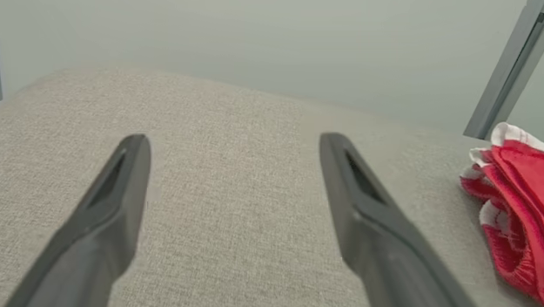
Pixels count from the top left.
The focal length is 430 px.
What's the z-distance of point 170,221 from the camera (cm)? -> About 28.1 cm.
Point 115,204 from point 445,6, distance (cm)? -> 75.3 cm
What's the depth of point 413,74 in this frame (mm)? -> Point 413,74 sits about 777 mm away.
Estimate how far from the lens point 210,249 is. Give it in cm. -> Its depth is about 26.8 cm.
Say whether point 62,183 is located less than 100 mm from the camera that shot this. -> no
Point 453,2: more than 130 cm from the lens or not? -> no
